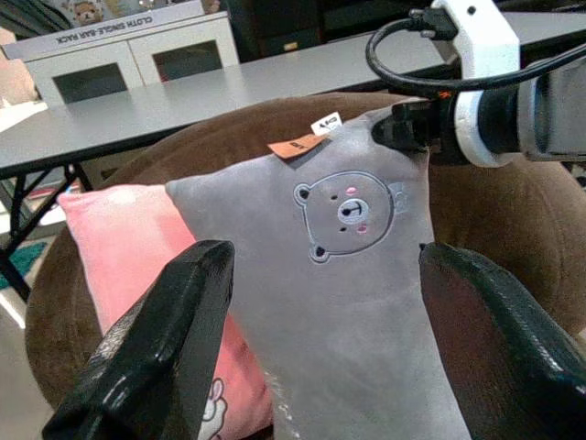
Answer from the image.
farther from viewpoint the grey pillow at (357, 267) vs the spot at pixel (451, 368)	The grey pillow at (357, 267).
the spot at pixel (67, 102) distance from viewpoint	132.8 centimetres.
nearest to cam (the spot at pixel (570, 202)|the spot at pixel (516, 135))	The spot at pixel (516, 135).
distance from camera to the spot at pixel (542, 157)	22.1 centimetres.
